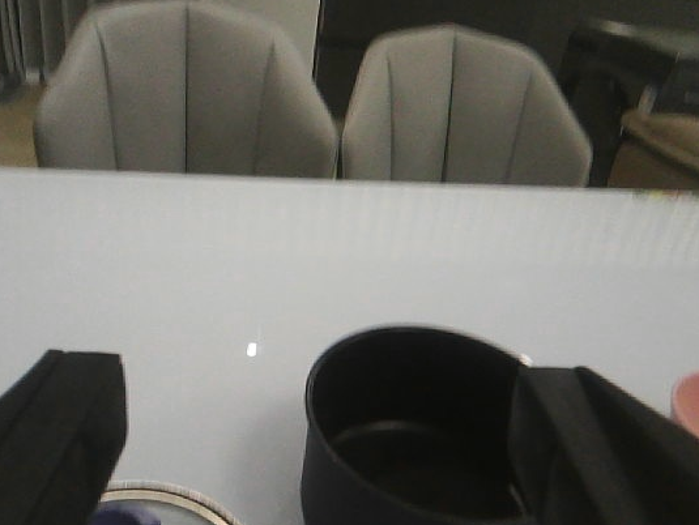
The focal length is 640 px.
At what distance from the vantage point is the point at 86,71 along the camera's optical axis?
986 millimetres

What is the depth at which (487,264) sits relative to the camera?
769mm

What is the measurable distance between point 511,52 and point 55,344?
1012mm

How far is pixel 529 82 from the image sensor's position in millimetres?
1221

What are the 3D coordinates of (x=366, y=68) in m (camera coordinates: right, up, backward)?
(0.031, 0.351, -1.158)

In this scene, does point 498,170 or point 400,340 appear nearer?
point 400,340

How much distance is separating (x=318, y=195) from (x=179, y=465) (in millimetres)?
510

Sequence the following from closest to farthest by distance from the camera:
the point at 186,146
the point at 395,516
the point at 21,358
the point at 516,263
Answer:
1. the point at 395,516
2. the point at 21,358
3. the point at 516,263
4. the point at 186,146

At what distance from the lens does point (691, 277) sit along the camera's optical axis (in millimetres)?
809

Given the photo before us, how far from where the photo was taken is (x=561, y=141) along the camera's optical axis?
1196mm

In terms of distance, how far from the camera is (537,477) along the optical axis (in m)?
0.097

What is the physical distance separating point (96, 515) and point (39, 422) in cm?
28.3

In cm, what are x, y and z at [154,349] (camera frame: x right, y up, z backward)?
(-16.5, -7.4, -54.1)

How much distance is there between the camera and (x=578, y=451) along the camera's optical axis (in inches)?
3.47

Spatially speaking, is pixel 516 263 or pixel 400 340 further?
pixel 516 263

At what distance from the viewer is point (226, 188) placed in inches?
33.83

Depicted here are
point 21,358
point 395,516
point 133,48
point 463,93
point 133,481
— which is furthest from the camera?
point 463,93

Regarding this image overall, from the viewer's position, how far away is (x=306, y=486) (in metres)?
0.393

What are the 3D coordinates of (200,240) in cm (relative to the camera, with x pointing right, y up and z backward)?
(-17.0, 2.5, -72.4)

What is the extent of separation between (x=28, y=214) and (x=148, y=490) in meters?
0.438

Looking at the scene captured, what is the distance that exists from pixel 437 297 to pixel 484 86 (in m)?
0.676

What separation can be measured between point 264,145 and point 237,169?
0.068m

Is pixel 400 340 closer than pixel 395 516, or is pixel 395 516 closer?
pixel 395 516
